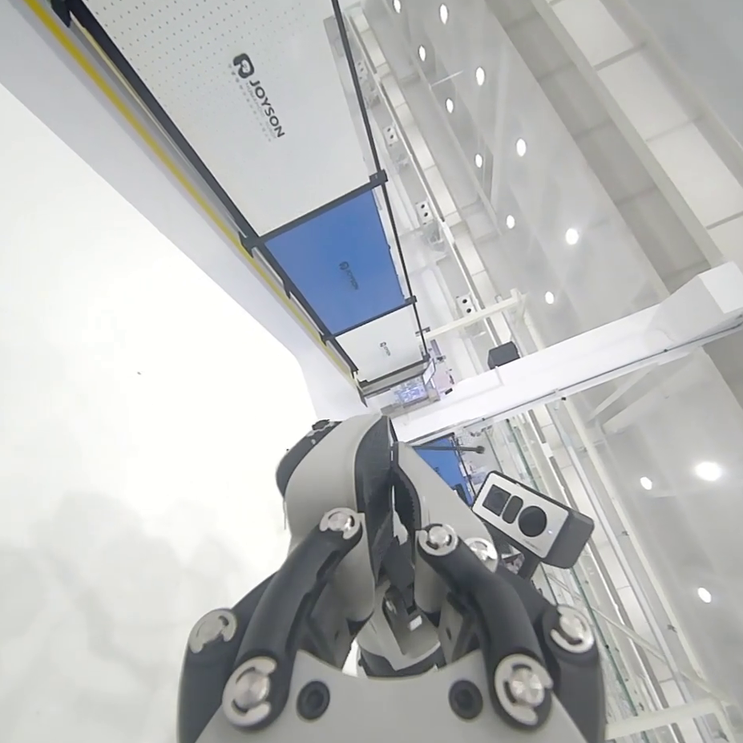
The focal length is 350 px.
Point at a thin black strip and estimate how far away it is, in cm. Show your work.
Pixel: (376, 179)
Edge pixels: (251, 245), (385, 175)
Apparent size = sqrt((385 - 251)^2 + (245 - 175)^2) = 151 px
Physical size ≈ 79.9 cm
Depth = focal length * physical size / apparent size = 350 * 79.9 / 151 = 185.2 cm
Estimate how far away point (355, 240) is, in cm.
205.7
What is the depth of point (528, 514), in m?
0.219
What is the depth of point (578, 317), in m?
3.999
